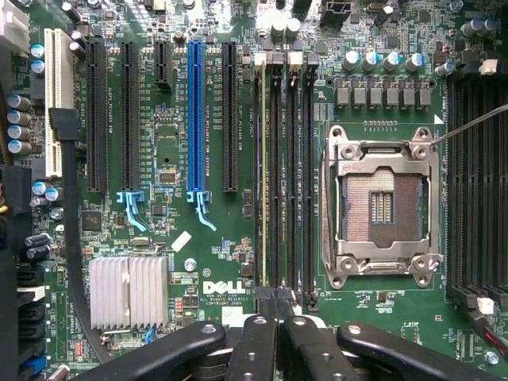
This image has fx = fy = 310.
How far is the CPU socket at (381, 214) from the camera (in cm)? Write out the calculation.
Physical size ≈ 8.3 cm
Endpoints: (380, 142), (382, 274)
Size in pixels = √((382 − 380)² + (274 − 142)²) = 132 px
Depth = focal length × physical size / size in pixels = 310 × 8.3 / 132 = 19.5 cm
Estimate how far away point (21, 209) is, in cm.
18.0
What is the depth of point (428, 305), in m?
0.202
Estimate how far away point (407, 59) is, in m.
0.198
